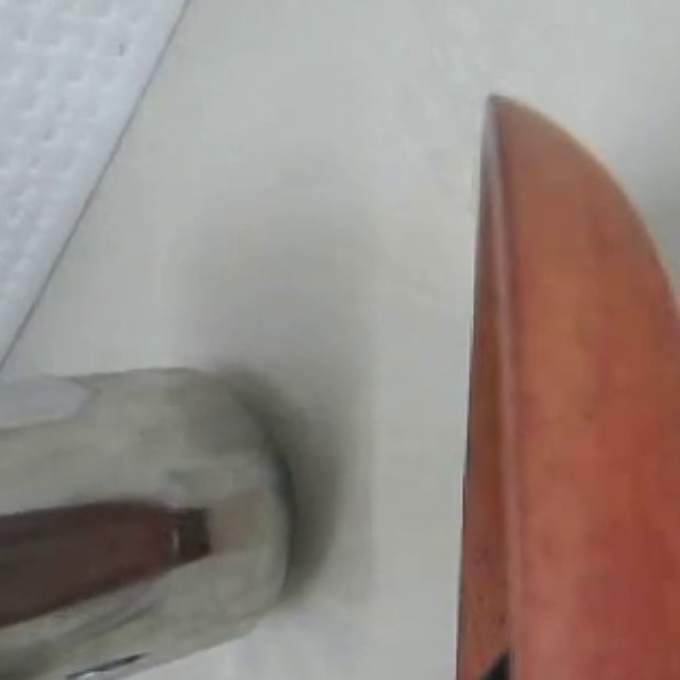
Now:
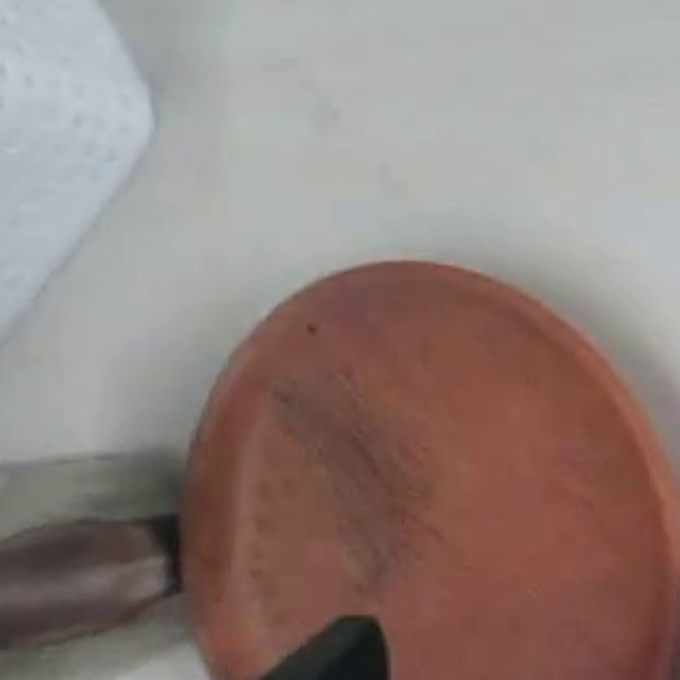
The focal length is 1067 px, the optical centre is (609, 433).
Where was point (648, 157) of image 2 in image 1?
out of view
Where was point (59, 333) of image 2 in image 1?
[133, 225]
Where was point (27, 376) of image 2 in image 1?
[105, 281]
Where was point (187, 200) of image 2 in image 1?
[256, 31]
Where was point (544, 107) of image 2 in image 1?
out of view
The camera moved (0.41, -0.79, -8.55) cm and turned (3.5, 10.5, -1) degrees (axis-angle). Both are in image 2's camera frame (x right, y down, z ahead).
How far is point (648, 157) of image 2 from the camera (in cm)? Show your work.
In image 1: out of view, so can't triangulate
Depth ≈ 23.5 cm
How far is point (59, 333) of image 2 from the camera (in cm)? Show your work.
In image 1: (133, 225)
Lens distortion: small
Corrected for the turn = (133, 225) rotated by (-3.5, -10.5, 1) degrees = (-115, 263)
Parallax in x = -115 - 59 = -174 px
Pixels from centre = -115 - 609 = -724 px
Depth = (focal length · move right - pixels from centre · move ahead) / parallax = (1067 · 0.41 - (-724) · (-8.55)) / (-174) = (437.47 - 6190.2) / (-174) = -5752.73 / (-174) = 33.1 cm
